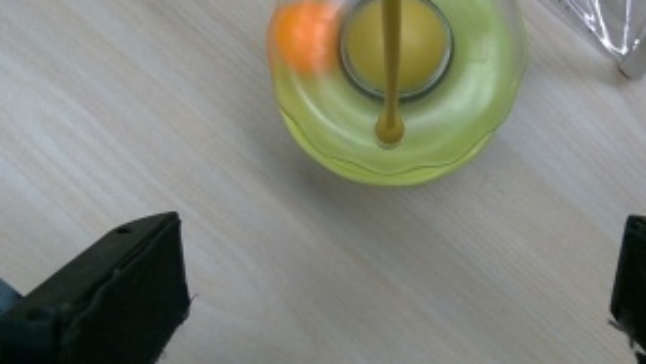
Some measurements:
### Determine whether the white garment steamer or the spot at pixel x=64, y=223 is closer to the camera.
This image doesn't seem to have a white garment steamer in it.

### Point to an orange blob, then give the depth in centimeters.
x=304, y=33, 15.5 centimeters

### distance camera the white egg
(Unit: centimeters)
I don't see a white egg.

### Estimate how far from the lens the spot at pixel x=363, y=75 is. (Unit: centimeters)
I'd say 15.2 centimeters.

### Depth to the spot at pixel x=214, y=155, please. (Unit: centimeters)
It's roughly 21.1 centimeters from the lens.

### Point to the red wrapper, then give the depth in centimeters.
I don't see any red wrapper in this image.

